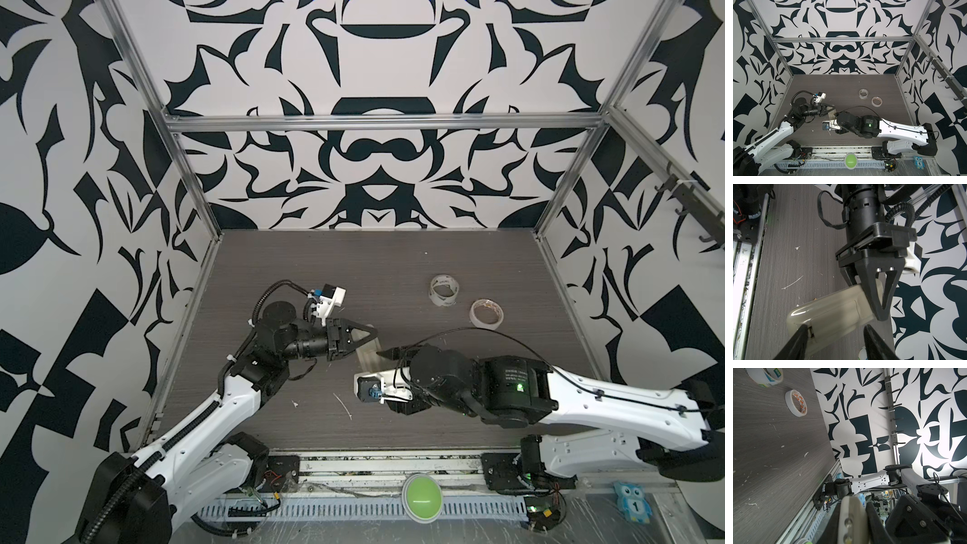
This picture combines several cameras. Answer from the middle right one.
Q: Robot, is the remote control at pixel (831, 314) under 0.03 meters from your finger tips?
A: yes
